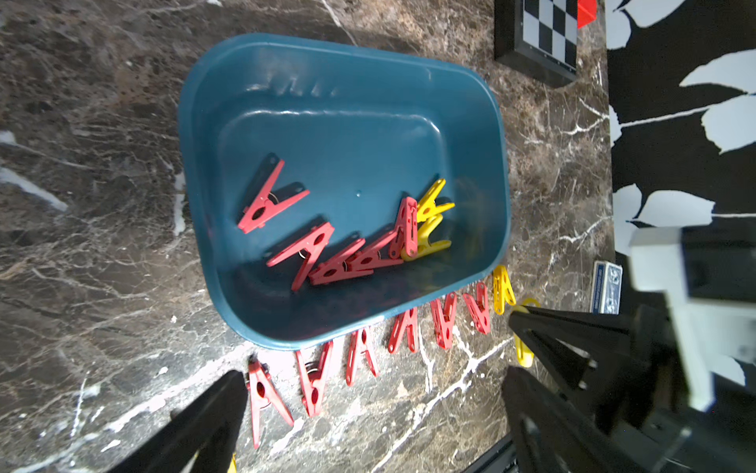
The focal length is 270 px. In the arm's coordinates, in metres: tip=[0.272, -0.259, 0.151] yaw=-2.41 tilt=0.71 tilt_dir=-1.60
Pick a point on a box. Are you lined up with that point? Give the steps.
Box: pixel (347, 174)
Spot straight below the gripper: (309, 323)
Error right in the picture: about 0.051 m
Error up in the picture: about 0.099 m
Picture right, in the arm's axes = (cos(yaw), sin(yaw)) = (cos(-2.41), sin(-2.41)) = (-0.744, -0.668)
Picture up, in the arm's axes = (-sin(yaw), cos(yaw)) = (0.668, -0.744)
Move = error right * picture right + error up * picture up = 0.051 * (-0.744, -0.668) + 0.099 * (0.668, -0.744) = (0.028, -0.108) m
Goal = tip + move = (0.272, -0.259) + (0.028, -0.108) = (0.300, -0.367) m
Distance to move = sqrt(0.028^2 + (-0.108)^2) = 0.112 m
Lined up (within 0.02 m)? 0.112 >= 0.02, so no
